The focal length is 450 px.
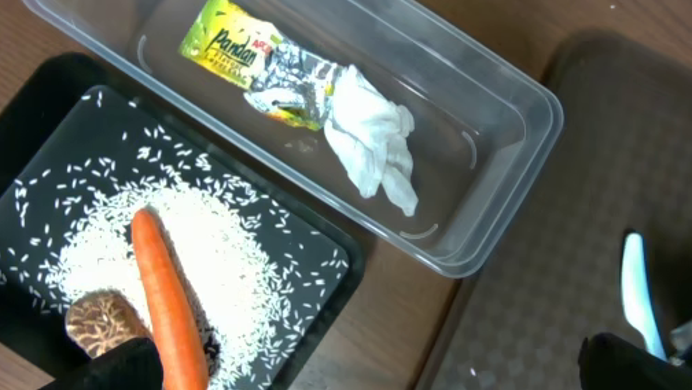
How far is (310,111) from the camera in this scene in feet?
1.067

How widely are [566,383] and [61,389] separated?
1.204ft

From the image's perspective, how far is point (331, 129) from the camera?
33.6cm

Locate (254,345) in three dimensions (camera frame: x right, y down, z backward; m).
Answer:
(-0.068, 0.114, -0.339)

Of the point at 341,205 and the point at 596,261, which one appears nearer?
the point at 341,205

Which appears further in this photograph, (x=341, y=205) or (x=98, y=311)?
(x=98, y=311)

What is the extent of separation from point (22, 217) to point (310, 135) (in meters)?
0.226

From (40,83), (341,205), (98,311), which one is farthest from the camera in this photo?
(40,83)

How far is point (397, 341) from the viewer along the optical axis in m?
0.343

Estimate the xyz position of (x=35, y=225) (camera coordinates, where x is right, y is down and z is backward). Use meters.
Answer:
(-0.234, 0.023, -0.348)

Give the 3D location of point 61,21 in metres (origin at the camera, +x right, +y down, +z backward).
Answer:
(-0.165, -0.101, -0.268)

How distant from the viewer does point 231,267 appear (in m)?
0.346

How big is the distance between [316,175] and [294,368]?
5.87 inches

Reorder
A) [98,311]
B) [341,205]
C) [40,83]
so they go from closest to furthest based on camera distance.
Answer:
1. [341,205]
2. [98,311]
3. [40,83]

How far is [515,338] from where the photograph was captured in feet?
1.127

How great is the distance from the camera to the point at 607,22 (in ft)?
1.241

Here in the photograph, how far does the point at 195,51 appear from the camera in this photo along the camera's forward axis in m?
0.366

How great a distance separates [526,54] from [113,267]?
374 millimetres

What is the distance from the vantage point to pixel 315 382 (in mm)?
339

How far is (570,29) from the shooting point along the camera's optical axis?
1.236 ft

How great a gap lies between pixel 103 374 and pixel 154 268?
0.884 feet

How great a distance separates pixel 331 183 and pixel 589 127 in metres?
0.223

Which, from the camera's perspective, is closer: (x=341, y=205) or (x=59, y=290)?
(x=341, y=205)
